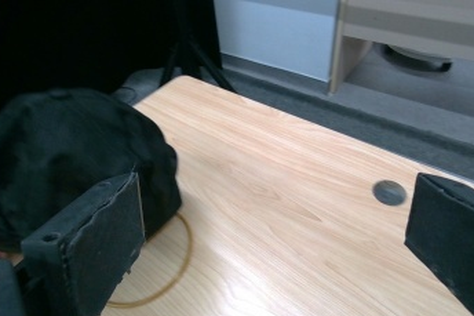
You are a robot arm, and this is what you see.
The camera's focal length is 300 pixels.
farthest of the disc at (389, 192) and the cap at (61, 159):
the disc
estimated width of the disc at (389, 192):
5.2 cm
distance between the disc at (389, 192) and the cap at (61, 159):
43.4 cm
